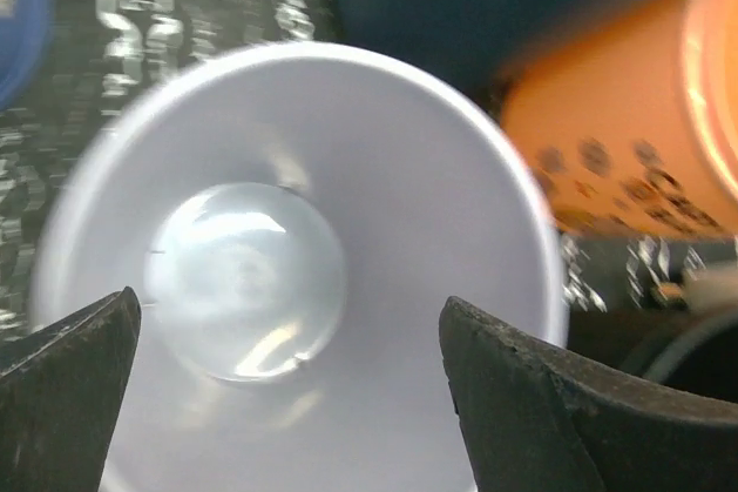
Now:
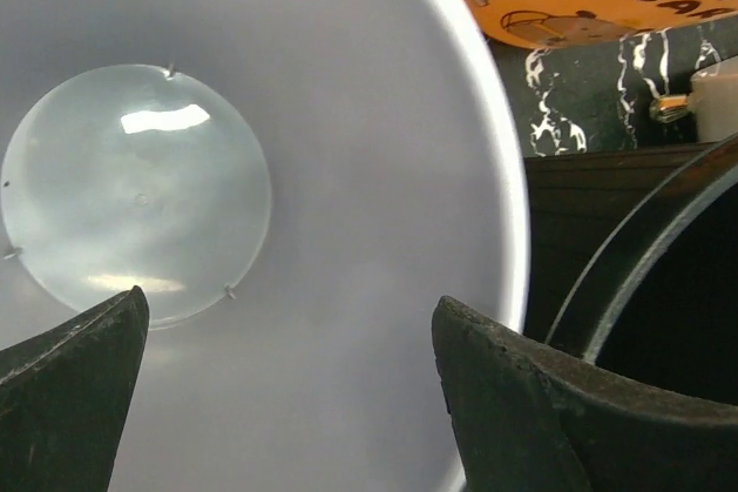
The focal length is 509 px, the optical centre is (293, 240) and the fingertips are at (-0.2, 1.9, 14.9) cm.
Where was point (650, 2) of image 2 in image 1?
[662, 221]
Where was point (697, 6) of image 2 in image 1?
[685, 226]
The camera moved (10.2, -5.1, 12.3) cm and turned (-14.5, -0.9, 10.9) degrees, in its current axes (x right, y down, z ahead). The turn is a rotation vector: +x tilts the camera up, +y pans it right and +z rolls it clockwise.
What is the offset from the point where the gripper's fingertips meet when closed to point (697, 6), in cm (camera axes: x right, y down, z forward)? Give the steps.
Same point in image 1: (685, 226)
Lens distortion: small
With the camera's turn undone = (685, 226) rotated by (14.5, 0.9, -10.9) degrees = (699, 11)
Shift in y = 11 - 6 = 5 px, too small to triangulate
Estimated depth ≈ 25.3 cm
Right of the camera ≈ 20.4 cm
Down from the camera ≈ -11.8 cm
From the fingertips = (right, down, depth) - fingertips = (20.4, -11.8, 25.3) - (-0.2, 1.9, 14.9) = (20.6, -13.7, 10.4) cm
Between the fingers? no
